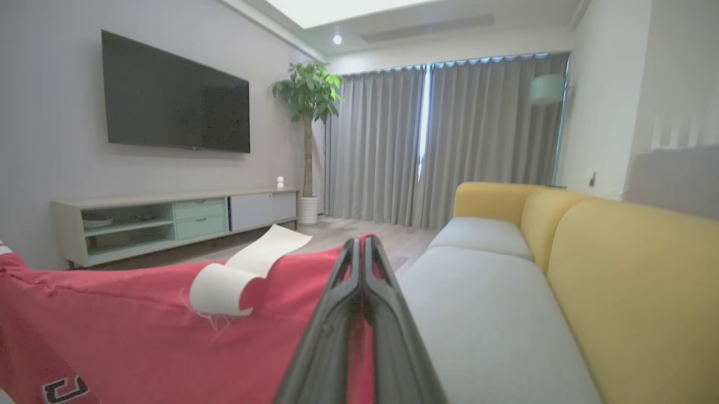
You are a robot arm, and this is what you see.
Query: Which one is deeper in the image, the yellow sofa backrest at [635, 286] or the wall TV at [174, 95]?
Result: the wall TV
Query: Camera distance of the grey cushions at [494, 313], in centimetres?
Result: 77.5 cm
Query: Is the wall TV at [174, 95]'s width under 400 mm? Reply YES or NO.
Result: NO
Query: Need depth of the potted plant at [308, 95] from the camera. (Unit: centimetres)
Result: 315.2 cm
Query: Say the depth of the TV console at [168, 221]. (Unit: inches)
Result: 76.9 in
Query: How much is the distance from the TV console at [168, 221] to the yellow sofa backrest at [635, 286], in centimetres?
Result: 239.0 cm
